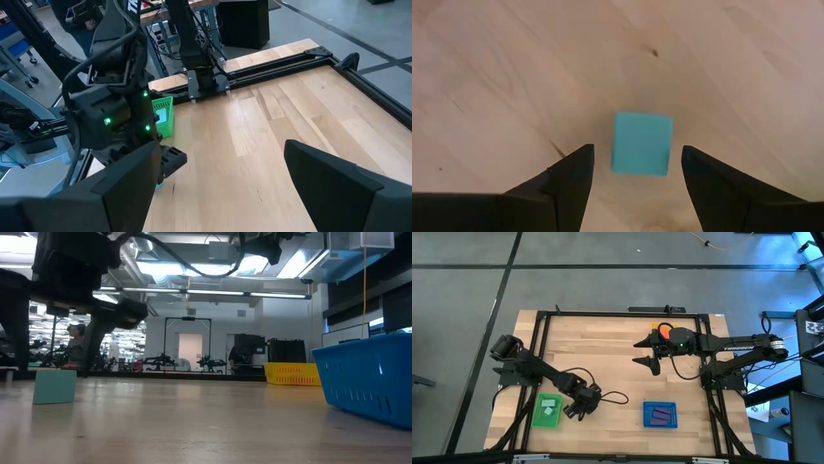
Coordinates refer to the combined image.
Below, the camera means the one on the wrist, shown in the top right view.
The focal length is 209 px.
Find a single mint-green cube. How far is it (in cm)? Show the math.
Location: (641, 143)
Edges: (639, 174), (644, 114)
Span in the image = √((644 − 639)² + (174 − 114)²) = 60 px
Physical span ≈ 3.2 cm
Depth = focal length × physical span ÷ span in the image = 209 × 3.2 ÷ 60 = 11.1 cm
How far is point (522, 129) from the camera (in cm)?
14.4
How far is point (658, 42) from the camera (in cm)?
14.3
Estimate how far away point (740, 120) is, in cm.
14.5
